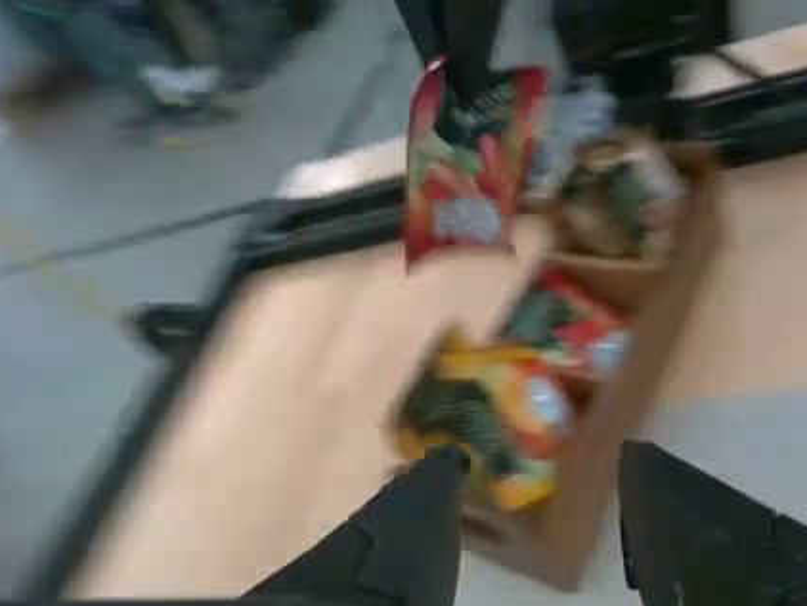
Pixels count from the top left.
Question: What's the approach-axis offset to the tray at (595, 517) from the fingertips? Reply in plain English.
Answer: The forward distance from the fingertips along the gripper's pointing direction to the tray at (595, 517) is 5.5 inches.

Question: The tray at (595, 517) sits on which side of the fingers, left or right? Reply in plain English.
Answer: The tray at (595, 517) lies to the gripper's right.

